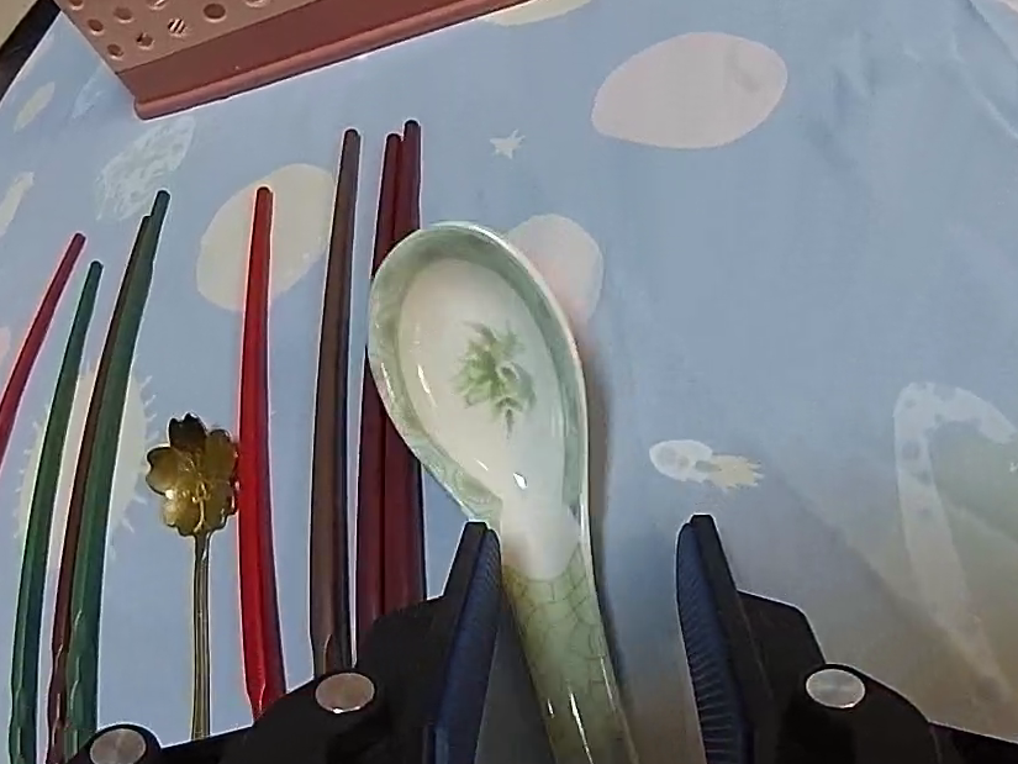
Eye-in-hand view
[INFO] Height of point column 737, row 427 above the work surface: 0 mm
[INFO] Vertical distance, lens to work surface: 126 mm
